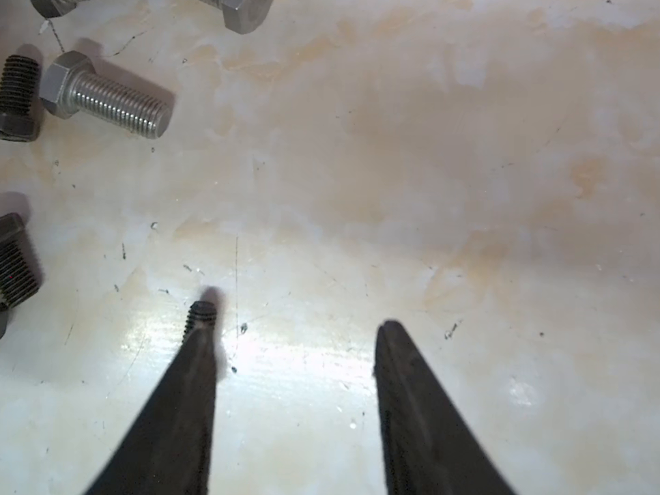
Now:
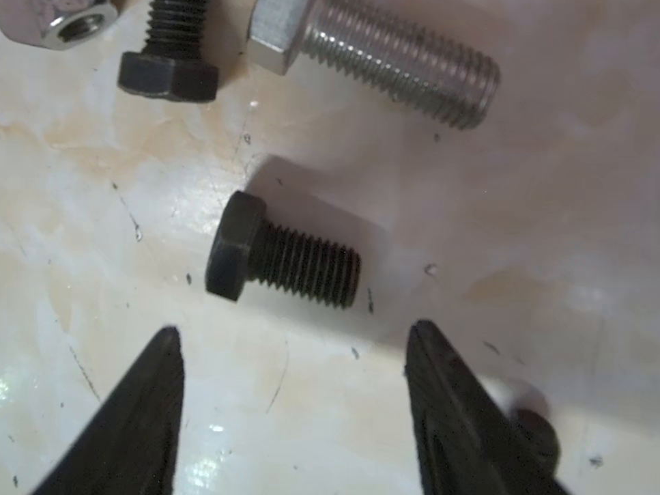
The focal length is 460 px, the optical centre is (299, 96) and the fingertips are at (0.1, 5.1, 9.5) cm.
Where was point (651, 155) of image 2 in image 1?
[246, 146]
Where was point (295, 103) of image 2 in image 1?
[82, 140]
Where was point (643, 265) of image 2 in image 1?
[250, 204]
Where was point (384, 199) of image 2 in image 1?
[128, 188]
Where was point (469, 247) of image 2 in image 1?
[171, 209]
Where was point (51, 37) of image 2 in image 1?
out of view
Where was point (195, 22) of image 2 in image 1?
[24, 96]
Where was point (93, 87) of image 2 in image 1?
out of view
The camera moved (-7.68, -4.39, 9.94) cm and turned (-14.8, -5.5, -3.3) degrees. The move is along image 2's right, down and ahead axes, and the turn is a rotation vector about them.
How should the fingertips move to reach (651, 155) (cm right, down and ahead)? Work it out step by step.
Match in image 1: (246, 146)
Lens distortion: small
With the camera's turn undone = (246, 146) rotated by (14.8, 5.5, 3.3) degrees = (291, 25)
Parallax in x = 291 - 651 = -360 px
Pixels from centre = 291 - 299 = -8 px
Depth = (focal length × move right - pixels from centre × move ahead) / parallax = (460 × (-7.68) - (-8) × 9.94) / (-360) = (-3532.8 - (-79.52)) / (-360) = -3453.28 / (-360) = 9.6 cm
Right of the camera = (x - centre x) × depth / focal length = (651 - 299) × 9.6 / 460 = 7.3 cm
Down from the camera = (y - centre y) × depth / focal length = (155 - 96) × 9.6 / 460 = 1.2 cm
From the fingertips = (right, down, depth) - fingertips = (7.3, 1.2, 9.6) - (0.1, 5.1, 9.5) = (7.2, -3.9, 0.1) cm
Between the fingers? no
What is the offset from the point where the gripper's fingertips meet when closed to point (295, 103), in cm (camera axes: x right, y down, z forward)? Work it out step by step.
Match in image 1: (82, 140)
Lens distortion: small
With the camera's turn undone = (82, 140) rotated by (14.8, 5.5, 3.3) degrees = (133, 10)
Parallax in x = 133 - 295 = -162 px
Pixels from centre = 133 - 299 = -166 px
Depth = (focal length × move right - pixels from centre × move ahead) / parallax = (460 × (-7.68) - (-166) × 9.94) / (-162) = (-3532.8 - (-1650.04)) / (-162) = -1882.76 / (-162) = 11.6 cm
Right of the camera = (x - centre x) × depth / focal length = (295 - 299) × 11.6 / 460 = -0.1 cm
Down from the camera = (y - centre y) × depth / focal length = (103 - 96) × 11.6 / 460 = 0.2 cm
From the fingertips = (right, down, depth) - fingertips = (-0.1, 0.2, 11.6) - (0.1, 5.1, 9.5) = (-0.2, -4.9, 2.1) cm
Between the fingers? no
